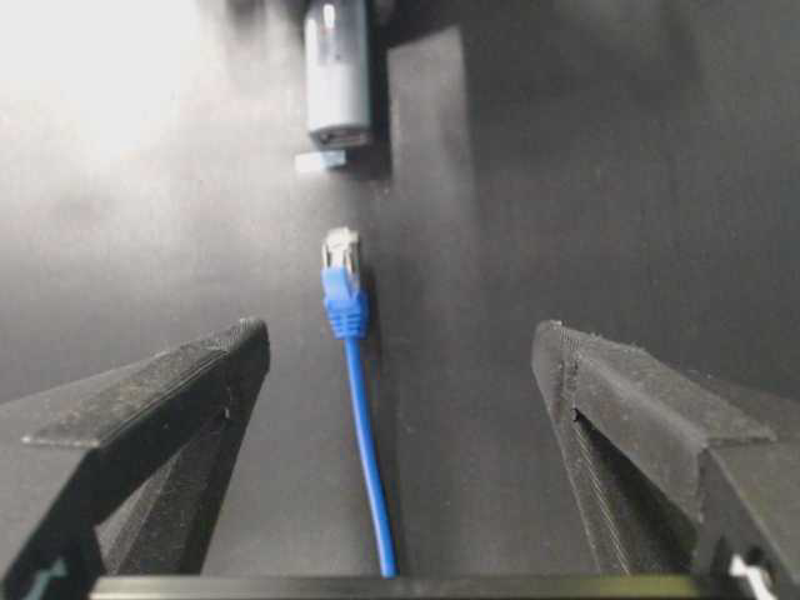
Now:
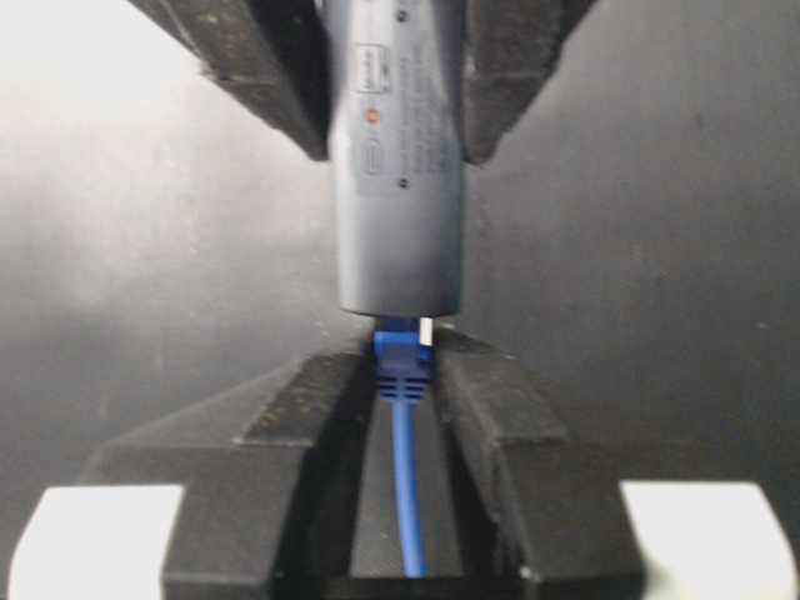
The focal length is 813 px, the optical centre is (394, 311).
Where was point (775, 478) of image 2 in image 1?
[621, 272]
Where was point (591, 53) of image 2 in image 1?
out of view
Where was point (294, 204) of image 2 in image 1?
[250, 76]
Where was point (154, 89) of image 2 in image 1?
out of view
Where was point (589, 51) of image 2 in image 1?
out of view
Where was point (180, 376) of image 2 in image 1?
[162, 212]
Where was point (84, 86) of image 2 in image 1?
out of view
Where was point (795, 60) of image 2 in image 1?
out of view
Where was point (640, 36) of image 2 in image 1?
out of view
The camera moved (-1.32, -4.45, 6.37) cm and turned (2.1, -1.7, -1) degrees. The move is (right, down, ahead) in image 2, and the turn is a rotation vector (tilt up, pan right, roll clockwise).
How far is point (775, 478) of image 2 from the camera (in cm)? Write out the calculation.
Same point in image 1: (621, 272)
Lens distortion: small
Without the rotation = (621, 272) rotated by (-2.1, 1.7, 1) degrees = (647, 306)
Shift in y = 306 - 478 = -172 px
Pixels from centre = 306 - 311 = -5 px
Depth = (focal length * move down - pixels from centre * move ahead) / shift = (813 * (-4.45) - (-5) * 6.37) / (-172) = (-3617.85 - (-31.85)) / (-172) = -3586 / (-172) = 20.8 cm
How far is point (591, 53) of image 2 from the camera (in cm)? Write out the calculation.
Same point in image 1: out of view, so can't triangulate
Depth ≈ 24.3 cm
